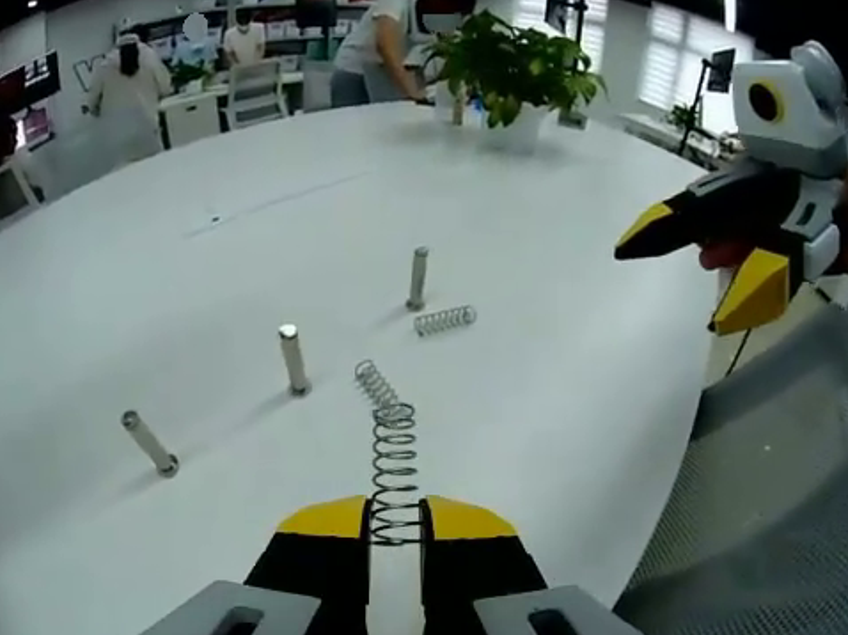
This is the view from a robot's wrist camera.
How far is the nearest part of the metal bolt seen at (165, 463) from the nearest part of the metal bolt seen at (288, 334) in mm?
about 96 millimeters
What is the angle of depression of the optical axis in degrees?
about 41 degrees
